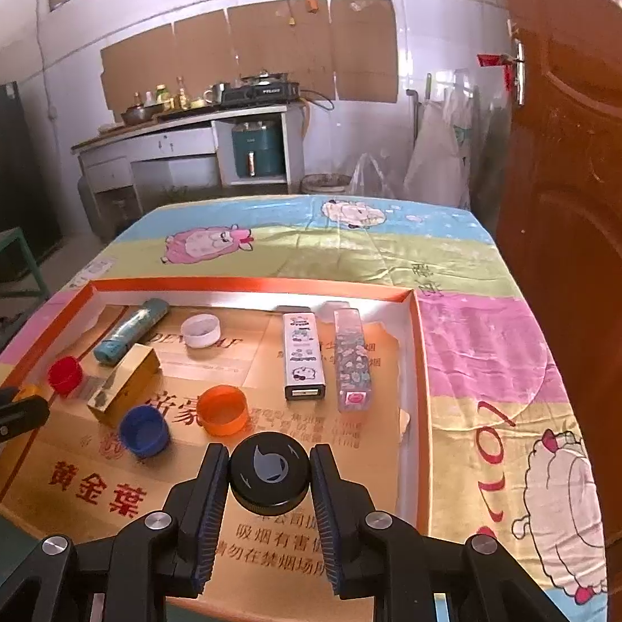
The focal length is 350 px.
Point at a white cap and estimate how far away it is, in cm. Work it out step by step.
Position in the image: (201, 332)
Opposite edges: (181, 335), (220, 327)
Size in the image = sqrt((220 - 181)^2 + (335 - 327)^2) = 40 px
Actual size: about 3.1 cm
Distance from the camera = focal length * actual size / size in the image = 350 * 3.1 / 40 = 27.1 cm
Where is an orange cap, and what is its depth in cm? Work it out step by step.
Position in the image: (223, 414)
Opposite edges: (197, 413), (247, 407)
Size in the image = sqrt((247 - 197)^2 + (413 - 407)^2) = 50 px
Actual size: about 3.0 cm
Distance from the camera = focal length * actual size / size in the image = 350 * 3.0 / 50 = 21.0 cm
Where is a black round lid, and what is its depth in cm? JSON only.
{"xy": [267, 467], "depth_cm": 11.6}
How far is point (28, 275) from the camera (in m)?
1.928
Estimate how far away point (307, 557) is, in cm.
15.1
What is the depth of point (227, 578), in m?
0.147
